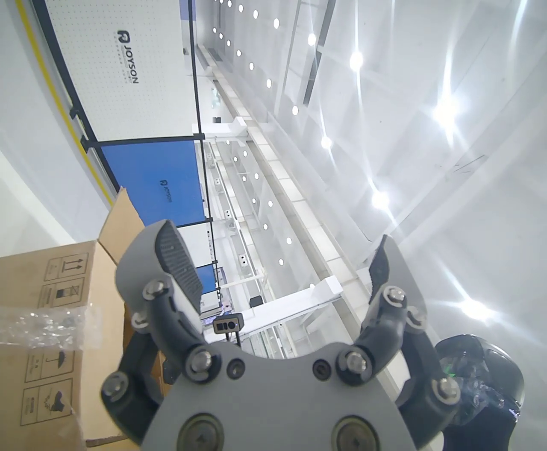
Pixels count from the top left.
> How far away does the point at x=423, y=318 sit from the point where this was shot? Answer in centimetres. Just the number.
7.5
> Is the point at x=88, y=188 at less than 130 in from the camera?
yep
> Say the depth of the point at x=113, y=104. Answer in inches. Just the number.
69.5
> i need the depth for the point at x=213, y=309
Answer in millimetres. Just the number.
5803
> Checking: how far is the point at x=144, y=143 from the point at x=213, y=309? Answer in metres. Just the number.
4.973
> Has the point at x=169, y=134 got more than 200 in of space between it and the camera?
nope
